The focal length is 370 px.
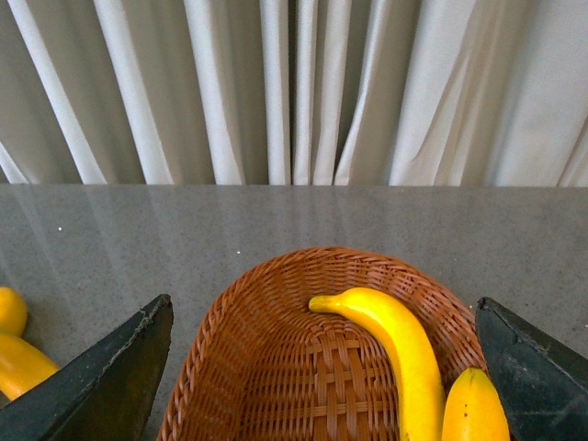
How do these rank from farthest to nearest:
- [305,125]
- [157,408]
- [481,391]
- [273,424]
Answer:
[305,125] → [157,408] → [273,424] → [481,391]

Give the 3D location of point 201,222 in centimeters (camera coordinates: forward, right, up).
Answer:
(58.5, -14.7, 0.4)

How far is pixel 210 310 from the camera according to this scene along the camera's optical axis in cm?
33.3

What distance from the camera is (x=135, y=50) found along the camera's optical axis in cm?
55.7

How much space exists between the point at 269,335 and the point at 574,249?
0.439 metres

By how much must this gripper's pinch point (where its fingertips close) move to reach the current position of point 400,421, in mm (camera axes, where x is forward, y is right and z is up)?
(173, 72, -125)

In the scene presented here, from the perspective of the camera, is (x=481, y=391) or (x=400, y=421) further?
(x=400, y=421)

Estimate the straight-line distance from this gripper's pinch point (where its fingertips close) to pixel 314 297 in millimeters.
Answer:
302

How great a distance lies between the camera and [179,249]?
523 millimetres

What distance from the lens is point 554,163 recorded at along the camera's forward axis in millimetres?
611

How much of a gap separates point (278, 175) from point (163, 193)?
21.5 cm

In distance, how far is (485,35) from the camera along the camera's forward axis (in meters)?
0.514

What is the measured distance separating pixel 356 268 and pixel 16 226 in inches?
21.43

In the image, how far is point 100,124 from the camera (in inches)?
26.33

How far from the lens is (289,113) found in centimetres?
62.8

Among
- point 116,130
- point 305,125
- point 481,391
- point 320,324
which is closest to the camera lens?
point 481,391

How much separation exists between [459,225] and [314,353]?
0.335 m

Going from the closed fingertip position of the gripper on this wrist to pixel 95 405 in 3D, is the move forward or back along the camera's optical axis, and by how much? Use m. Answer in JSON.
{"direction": "back", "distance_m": 0.034}

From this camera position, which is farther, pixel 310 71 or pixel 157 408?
pixel 310 71

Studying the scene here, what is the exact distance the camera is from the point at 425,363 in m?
0.294

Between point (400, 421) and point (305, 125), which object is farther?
point (305, 125)

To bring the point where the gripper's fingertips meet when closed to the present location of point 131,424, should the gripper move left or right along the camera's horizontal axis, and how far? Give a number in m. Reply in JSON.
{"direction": "left", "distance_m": 0.043}

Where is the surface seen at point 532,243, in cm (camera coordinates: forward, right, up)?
(51.5, 33.8, -2.6)

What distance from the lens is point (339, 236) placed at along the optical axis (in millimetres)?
544

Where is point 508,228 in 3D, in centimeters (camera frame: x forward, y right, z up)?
(54.7, 32.3, -0.5)

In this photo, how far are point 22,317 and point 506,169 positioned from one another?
744 mm

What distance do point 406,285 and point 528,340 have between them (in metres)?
0.296
